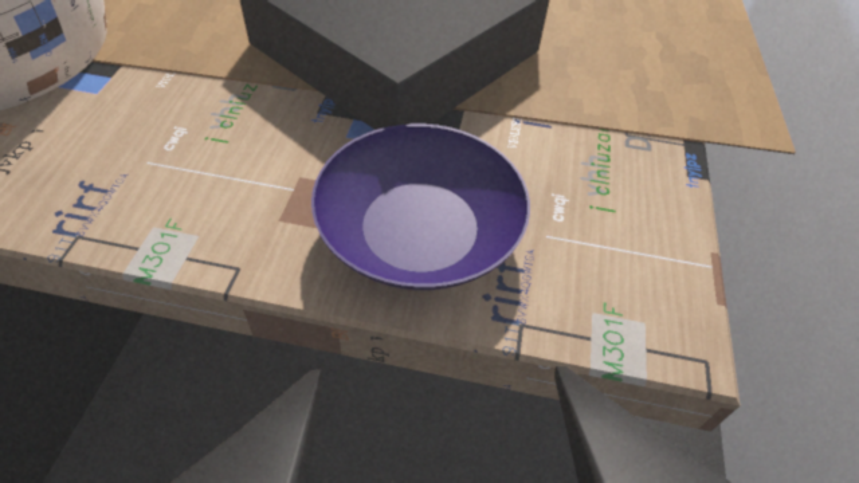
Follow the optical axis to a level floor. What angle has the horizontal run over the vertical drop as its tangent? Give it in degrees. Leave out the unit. 38
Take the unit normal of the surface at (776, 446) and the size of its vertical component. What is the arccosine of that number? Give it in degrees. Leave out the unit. 90
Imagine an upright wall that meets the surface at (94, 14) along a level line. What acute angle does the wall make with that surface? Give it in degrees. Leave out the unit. 9
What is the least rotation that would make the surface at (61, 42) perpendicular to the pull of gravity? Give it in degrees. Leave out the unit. 82
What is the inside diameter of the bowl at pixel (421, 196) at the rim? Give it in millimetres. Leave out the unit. 83
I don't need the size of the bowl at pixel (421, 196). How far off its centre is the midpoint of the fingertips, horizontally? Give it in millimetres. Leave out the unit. 87
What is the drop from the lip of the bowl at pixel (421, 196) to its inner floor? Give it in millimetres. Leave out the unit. 18
